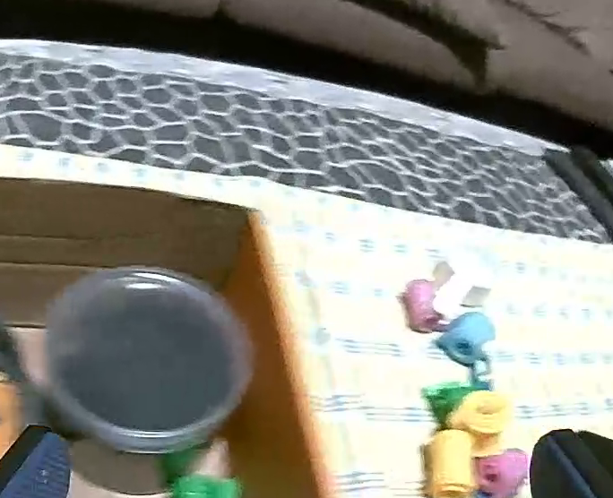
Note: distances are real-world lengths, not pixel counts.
- measured distance pixel x=12, y=129 to pixel x=306, y=107: 11.1 inches
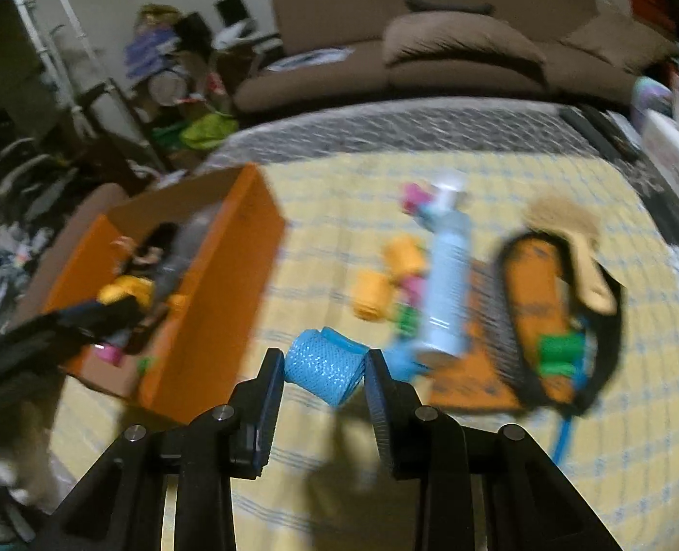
- measured distance pixel x=274, y=502 to pixel x=434, y=148: 17.4 inches
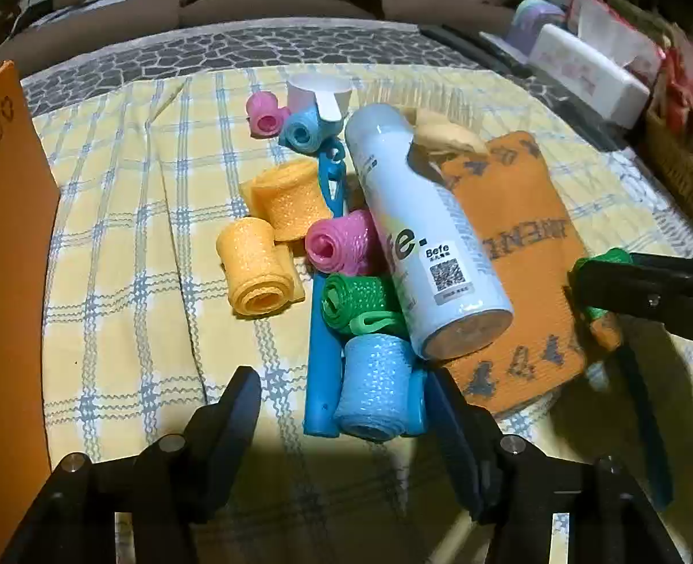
- measured distance pixel x=419, y=372 to pixel x=266, y=531: 2.9 inches
